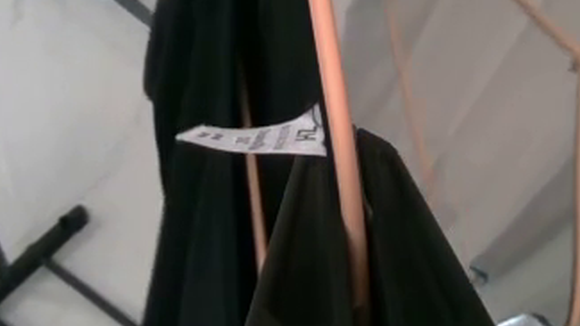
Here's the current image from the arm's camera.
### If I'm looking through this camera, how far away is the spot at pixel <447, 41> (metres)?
Approximately 1.041 metres.

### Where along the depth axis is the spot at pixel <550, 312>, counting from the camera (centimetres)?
It's 120.8 centimetres away.

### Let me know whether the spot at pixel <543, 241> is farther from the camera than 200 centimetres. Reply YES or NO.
NO

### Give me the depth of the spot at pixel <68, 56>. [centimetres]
Looks like 144.8 centimetres.

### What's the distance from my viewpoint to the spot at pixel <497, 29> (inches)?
The depth is 37.9 inches.

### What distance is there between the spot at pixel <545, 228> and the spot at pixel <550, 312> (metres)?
Roughly 0.244 metres in a straight line.

